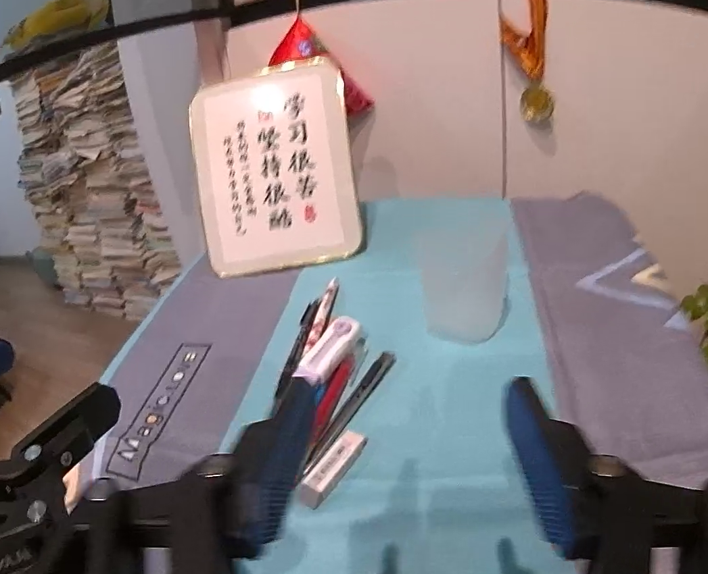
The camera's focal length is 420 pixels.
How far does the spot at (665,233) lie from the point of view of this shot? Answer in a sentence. Its depth is about 65.8 cm.
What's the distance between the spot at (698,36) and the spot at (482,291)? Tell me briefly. Roughly 64.8 cm in a straight line.
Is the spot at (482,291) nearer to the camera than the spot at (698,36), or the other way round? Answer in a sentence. The spot at (482,291) is closest.
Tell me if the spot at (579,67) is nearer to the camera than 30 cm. No
